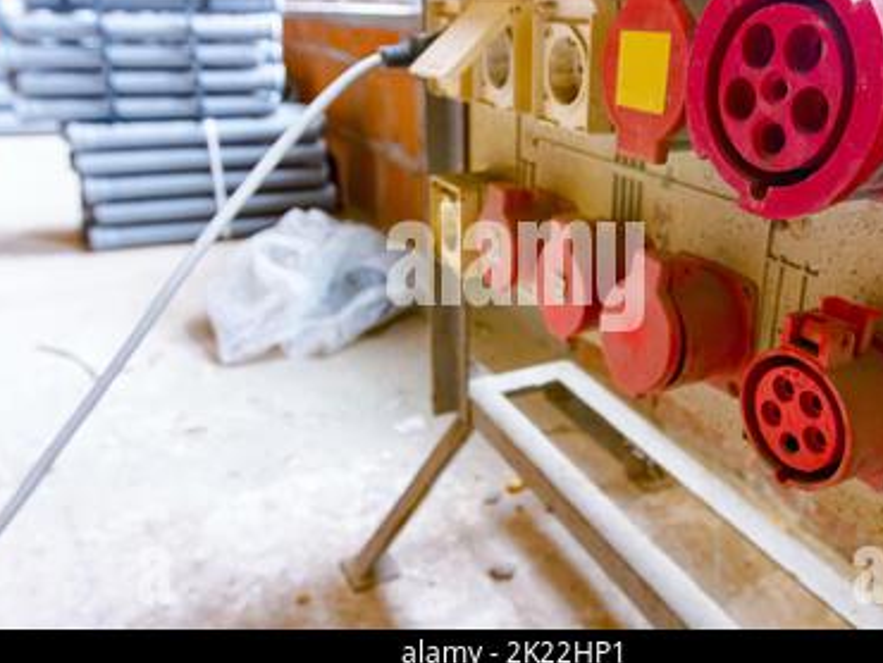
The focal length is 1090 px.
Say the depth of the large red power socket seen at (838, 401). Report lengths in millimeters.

Roughly 517 mm from the viewpoint.

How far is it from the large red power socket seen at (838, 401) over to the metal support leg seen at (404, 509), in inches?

It comes to 22.7 in.

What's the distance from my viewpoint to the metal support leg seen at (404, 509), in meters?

1.012 m.

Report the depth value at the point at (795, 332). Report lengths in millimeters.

Looks like 539 mm.

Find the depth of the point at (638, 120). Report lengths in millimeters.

Somewhere near 583 mm.

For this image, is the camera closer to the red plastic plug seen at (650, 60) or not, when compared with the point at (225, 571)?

Yes

